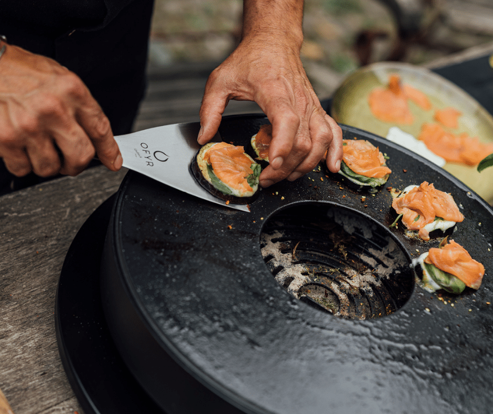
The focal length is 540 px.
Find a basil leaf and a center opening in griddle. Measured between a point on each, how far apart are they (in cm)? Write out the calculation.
Basil leaf: at (361, 177), depth ≈ 51.2 cm
Center opening in griddle: at (336, 260), depth ≈ 54.0 cm
Gap in the image plane ≈ 8.4 cm
Depth gap = 54.0 - 51.2 = 2.8 cm
Distance = √(gap in the image plane² + depth gap²) = √(8.4² + 2.8²) = 8.9 cm
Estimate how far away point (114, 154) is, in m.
0.43
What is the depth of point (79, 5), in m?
0.53
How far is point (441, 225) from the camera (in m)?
0.48
